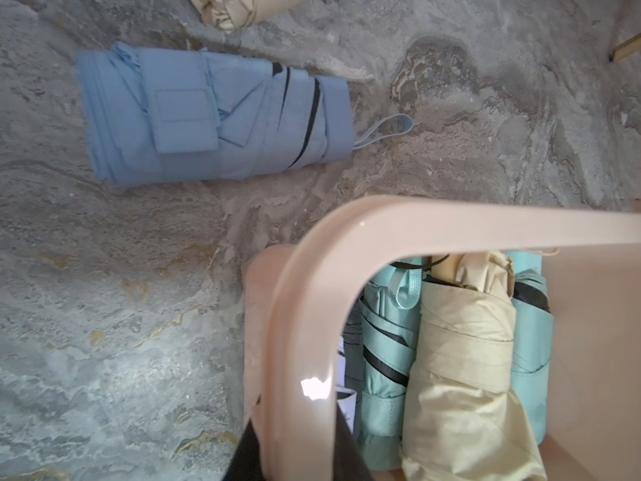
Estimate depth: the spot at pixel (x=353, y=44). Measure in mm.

215 mm

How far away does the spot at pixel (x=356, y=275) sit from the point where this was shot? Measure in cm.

6.7 cm

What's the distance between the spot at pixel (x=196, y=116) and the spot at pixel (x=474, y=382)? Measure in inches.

8.3 in

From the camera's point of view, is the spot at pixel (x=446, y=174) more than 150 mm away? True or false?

True

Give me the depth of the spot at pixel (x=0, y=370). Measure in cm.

12.6 cm

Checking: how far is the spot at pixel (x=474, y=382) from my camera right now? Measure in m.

0.174 m

